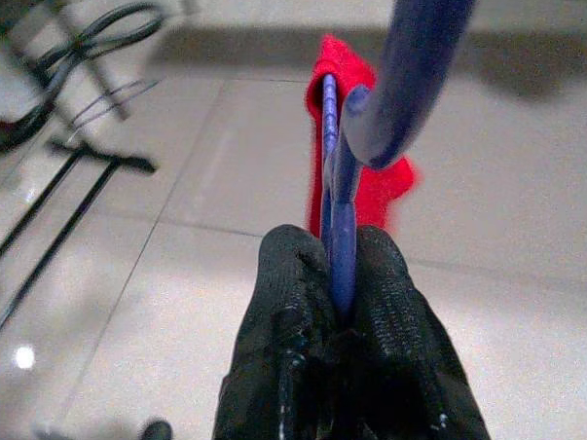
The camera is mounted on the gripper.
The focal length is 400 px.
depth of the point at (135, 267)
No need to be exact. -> 92 centimeters
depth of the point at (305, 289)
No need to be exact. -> 7 centimeters
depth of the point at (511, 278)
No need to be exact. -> 78 centimeters
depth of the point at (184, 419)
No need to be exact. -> 74 centimeters
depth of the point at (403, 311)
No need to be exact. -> 6 centimeters
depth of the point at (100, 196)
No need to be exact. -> 105 centimeters
